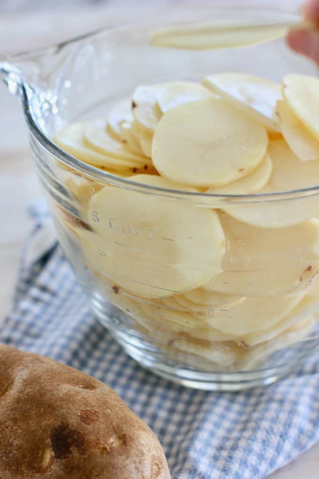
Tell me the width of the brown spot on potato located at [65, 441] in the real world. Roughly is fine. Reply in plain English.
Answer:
About 14 millimetres across.
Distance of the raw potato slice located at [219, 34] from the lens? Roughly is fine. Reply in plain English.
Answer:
Roughly 527 millimetres from the viewpoint.
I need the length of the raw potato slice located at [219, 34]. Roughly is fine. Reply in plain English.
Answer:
Roughly 87 millimetres.
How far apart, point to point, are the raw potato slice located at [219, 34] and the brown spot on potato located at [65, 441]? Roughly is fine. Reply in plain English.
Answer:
I get 269 millimetres.
